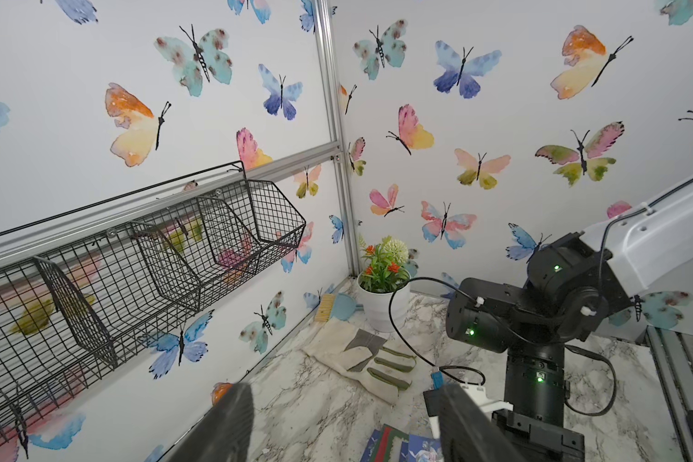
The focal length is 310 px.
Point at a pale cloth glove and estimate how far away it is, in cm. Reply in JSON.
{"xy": [371, 359], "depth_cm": 67.2}
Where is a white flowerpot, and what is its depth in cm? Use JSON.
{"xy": [374, 301], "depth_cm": 71.2}
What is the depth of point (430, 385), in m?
0.605
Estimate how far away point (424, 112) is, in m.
0.753
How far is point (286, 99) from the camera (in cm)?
73.5
